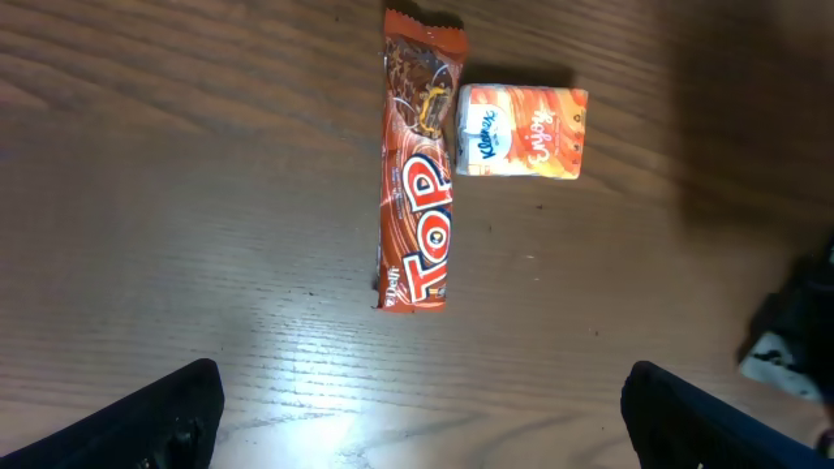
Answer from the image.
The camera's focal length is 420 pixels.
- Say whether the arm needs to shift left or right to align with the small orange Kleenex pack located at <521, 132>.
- right
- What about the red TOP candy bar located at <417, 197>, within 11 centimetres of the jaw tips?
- no
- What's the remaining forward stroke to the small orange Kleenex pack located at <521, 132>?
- about 17.5 centimetres
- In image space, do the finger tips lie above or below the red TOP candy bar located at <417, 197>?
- below
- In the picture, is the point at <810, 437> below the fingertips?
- yes
